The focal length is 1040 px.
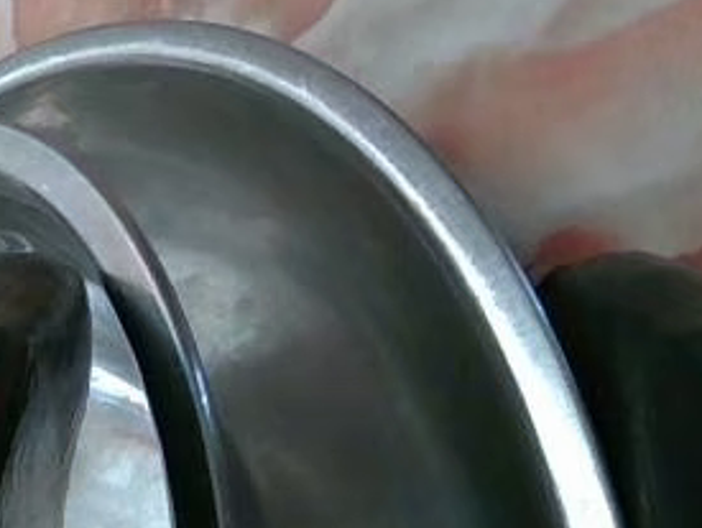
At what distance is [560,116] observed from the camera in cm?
13.6

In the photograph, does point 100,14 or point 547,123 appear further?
point 100,14

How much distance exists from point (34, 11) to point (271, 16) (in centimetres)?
7.5

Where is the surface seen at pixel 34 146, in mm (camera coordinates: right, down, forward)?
(-38, -14, 120)

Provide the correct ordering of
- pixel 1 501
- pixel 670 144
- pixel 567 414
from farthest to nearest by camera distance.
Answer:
pixel 670 144 → pixel 567 414 → pixel 1 501

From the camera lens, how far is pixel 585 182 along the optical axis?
13.1 centimetres

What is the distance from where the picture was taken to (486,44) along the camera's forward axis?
14.7 cm

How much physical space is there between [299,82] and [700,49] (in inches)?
1.89

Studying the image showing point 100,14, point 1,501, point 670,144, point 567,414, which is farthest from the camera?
point 100,14

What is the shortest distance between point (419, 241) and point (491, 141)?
3.5 centimetres

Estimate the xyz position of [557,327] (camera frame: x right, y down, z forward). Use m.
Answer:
(0.019, 0.006, 0.098)

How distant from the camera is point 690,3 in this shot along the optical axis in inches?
5.13

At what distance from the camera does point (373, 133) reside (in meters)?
0.118

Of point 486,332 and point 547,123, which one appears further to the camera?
point 547,123

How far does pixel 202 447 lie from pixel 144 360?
12mm

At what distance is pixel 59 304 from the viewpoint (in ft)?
0.286

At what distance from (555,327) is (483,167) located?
4.5cm

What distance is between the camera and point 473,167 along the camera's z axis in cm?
14.0

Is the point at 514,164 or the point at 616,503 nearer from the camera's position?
the point at 616,503

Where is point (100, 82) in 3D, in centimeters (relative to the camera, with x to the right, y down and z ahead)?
(-3.5, -2.6, 14.1)

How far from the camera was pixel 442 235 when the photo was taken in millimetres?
106

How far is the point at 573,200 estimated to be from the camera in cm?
13.1
